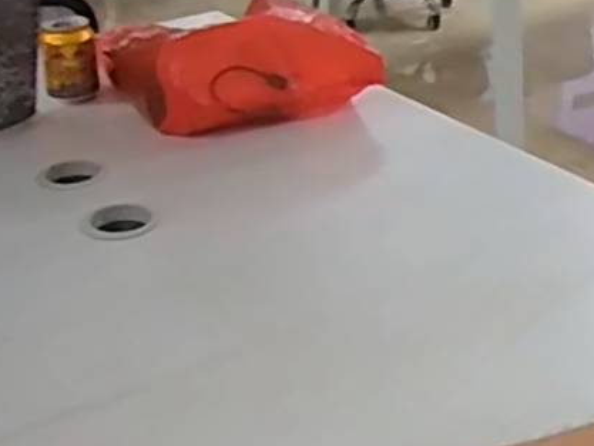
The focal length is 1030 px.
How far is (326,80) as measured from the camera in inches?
44.99

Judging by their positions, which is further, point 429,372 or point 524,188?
point 524,188

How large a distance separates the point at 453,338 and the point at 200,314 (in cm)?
20.6

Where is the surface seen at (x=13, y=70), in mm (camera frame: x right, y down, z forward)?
(-316, -170, 1126)

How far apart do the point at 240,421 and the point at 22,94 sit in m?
0.550

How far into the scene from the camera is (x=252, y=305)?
2.798 ft

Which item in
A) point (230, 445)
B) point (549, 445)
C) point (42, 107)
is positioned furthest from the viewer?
point (42, 107)

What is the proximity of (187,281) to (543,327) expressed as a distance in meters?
0.292

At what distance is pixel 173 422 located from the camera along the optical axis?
0.751 meters

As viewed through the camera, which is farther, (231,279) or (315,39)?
(315,39)

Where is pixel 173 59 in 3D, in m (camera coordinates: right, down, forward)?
(-0.125, -0.165, 1.026)

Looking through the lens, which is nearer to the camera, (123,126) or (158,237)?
(158,237)

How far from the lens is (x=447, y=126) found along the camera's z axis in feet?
3.484

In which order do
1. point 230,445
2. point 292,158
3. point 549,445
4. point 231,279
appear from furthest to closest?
point 292,158 > point 231,279 > point 230,445 > point 549,445

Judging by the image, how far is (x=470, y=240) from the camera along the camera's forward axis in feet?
3.025

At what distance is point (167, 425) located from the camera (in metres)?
0.750

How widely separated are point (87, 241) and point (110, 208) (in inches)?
2.28

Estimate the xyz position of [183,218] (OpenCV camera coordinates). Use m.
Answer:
(-0.104, -0.004, 0.937)

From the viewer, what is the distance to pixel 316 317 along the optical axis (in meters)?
0.858

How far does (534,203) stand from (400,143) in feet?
0.602

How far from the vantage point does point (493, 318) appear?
2.831 ft

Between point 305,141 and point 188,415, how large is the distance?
41.9cm

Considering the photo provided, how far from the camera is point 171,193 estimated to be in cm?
98.3
